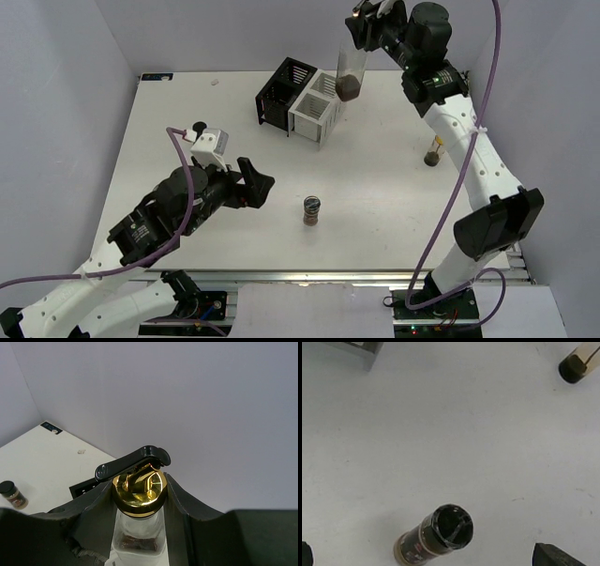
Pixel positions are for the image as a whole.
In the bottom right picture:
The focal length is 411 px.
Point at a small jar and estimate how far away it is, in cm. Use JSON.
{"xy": [434, 535], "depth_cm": 34.9}
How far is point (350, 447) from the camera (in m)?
0.456
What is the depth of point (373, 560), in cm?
42.8
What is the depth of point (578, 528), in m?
0.555
